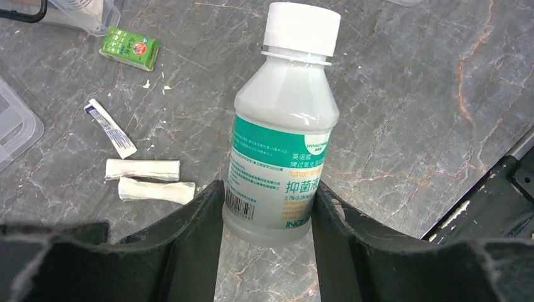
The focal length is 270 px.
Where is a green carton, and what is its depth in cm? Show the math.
Position in the image: (130, 48)
Edges: (104, 39), (156, 56)
Size in the image = √((156 - 104)² + (56 - 39)²) = 55 px
Real size ≈ 6.0 cm
Depth = focal length × real size / size in the image = 270 × 6.0 / 55 = 29.5 cm
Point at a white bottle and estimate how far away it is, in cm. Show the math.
Position in the image: (286, 108)
Edges: (236, 112), (328, 136)
Size in the image = √((328 - 236)² + (136 - 112)²) = 95 px
Real size ≈ 3.8 cm
Depth = focal length × real size / size in the image = 270 × 3.8 / 95 = 10.8 cm
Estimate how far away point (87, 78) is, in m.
0.329
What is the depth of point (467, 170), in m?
0.316
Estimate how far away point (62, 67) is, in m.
0.330
